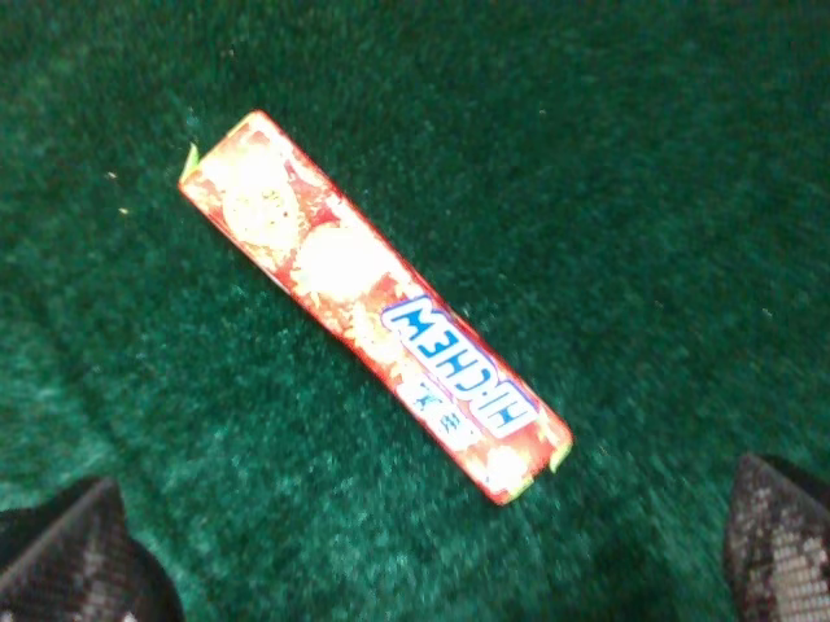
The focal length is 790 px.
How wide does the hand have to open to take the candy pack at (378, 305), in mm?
Approximately 27 mm.

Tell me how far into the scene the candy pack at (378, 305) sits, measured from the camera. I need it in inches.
Approximately 8.3 in.

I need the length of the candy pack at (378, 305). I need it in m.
Estimated 0.125 m.

